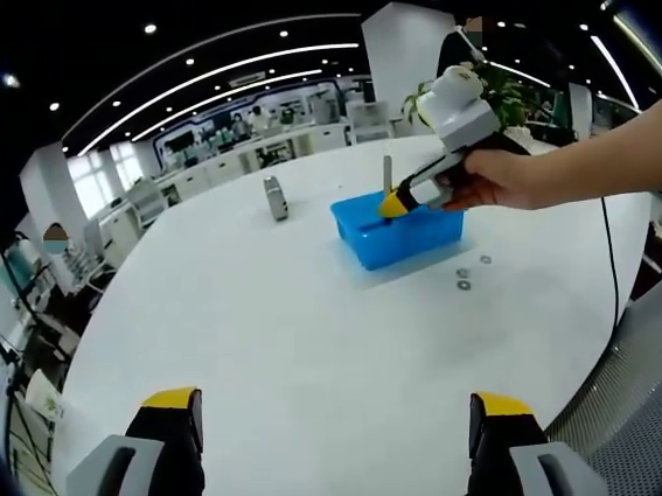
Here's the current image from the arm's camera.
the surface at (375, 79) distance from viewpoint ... 2.99 meters.
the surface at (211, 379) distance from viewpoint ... 0.20 meters.
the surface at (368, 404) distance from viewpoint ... 0.16 meters.
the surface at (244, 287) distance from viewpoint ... 0.32 meters.
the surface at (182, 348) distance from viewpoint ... 0.24 meters.
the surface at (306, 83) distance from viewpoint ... 4.80 meters.
